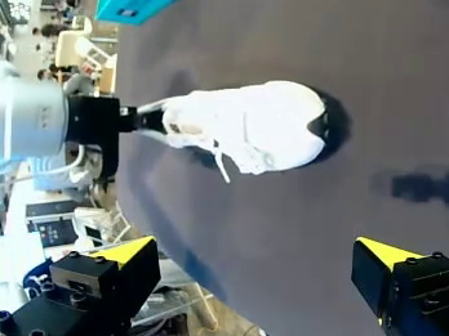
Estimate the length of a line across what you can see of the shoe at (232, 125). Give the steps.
Actual size ≈ 9.2 cm
Edges: (228, 89), (238, 169)
Size in the image = sqrt((238 - 228)^2 + (169 - 89)^2) = 81 px
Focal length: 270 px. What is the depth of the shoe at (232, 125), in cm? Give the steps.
Depth = focal length * actual size / size in the image = 270 * 9.2 / 81 = 30.7 cm
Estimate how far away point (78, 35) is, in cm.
220.9
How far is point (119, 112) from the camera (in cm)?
32.9
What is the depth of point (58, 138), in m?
0.258
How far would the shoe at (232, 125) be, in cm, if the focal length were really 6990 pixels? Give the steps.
Depth = focal length * actual size / size in the image = 6990 * 9.2 / 81 = 793.9 cm
